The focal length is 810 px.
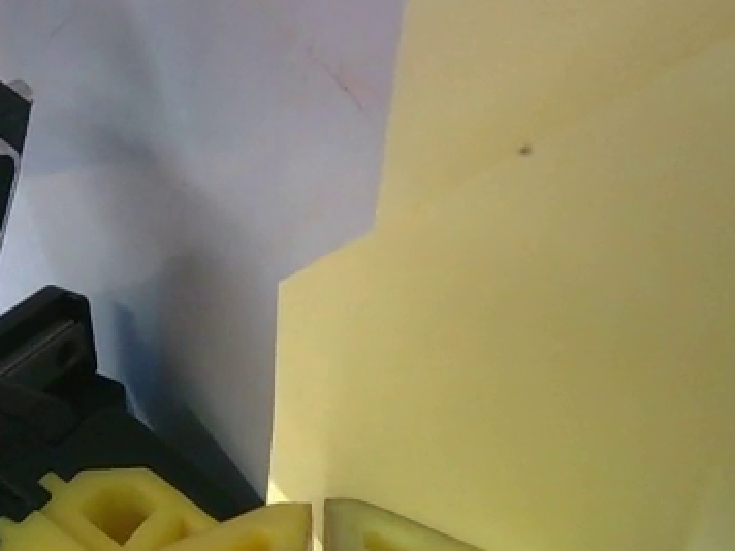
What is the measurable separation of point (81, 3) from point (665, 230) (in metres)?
0.138

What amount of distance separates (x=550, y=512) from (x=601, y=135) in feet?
0.139

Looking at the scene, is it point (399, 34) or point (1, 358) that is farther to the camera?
point (1, 358)

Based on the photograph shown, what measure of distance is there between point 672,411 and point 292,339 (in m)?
0.065

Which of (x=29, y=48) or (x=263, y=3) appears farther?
(x=29, y=48)

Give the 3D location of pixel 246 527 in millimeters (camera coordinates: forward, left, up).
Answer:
(83, 12, -26)

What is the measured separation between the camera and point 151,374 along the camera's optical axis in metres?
0.182

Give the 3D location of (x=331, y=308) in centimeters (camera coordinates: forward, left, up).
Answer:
(11.7, 0.5, -0.5)

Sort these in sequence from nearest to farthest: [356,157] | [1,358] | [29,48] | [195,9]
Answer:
[356,157] < [195,9] < [1,358] < [29,48]

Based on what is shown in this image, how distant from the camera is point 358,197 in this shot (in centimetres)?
10.5

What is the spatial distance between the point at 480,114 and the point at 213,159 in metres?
0.062

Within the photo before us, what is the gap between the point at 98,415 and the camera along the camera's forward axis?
0.480 ft

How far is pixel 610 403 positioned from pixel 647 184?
2.2 centimetres

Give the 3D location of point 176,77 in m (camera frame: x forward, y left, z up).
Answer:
(0.138, 0.033, 0.035)

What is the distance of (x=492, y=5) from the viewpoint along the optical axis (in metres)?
0.081

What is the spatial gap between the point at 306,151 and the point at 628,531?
0.062 meters

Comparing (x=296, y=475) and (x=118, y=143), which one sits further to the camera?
(x=118, y=143)

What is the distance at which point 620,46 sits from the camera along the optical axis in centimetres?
7.1

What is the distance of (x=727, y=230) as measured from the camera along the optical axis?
68mm

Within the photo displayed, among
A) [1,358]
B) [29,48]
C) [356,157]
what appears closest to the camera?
[356,157]

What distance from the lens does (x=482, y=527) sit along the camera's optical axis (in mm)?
101

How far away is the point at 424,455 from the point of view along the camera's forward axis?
107 millimetres

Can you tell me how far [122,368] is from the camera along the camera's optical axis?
0.198m
